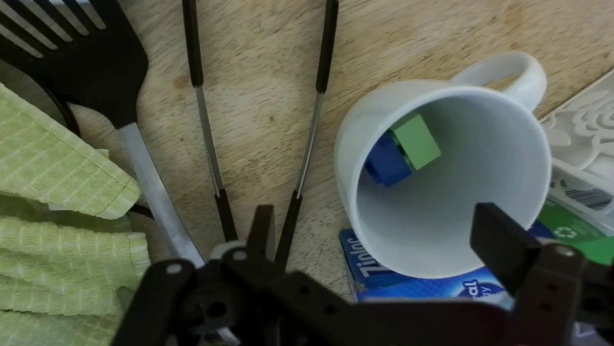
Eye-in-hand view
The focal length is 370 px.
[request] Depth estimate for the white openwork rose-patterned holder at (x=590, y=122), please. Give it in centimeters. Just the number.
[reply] 24.0
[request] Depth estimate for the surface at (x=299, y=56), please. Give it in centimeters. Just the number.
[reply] 24.7
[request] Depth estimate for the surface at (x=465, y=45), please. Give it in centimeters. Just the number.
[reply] 25.3
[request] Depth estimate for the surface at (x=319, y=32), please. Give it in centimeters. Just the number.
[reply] 24.3
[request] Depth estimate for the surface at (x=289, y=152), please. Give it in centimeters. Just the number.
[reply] 26.8
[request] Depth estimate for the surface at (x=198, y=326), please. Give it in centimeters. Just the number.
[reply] 11.3
